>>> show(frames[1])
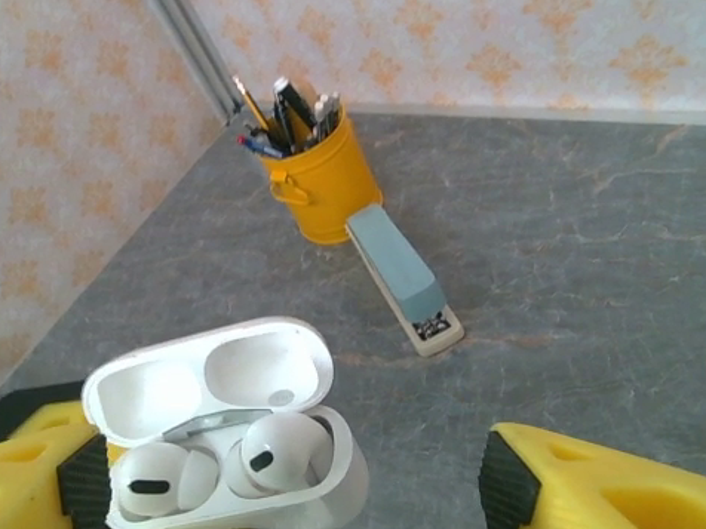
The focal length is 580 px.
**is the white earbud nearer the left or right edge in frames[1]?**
Left

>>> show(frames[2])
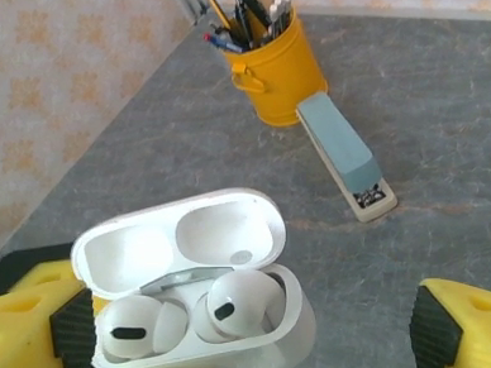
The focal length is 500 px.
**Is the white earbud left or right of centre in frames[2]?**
Left

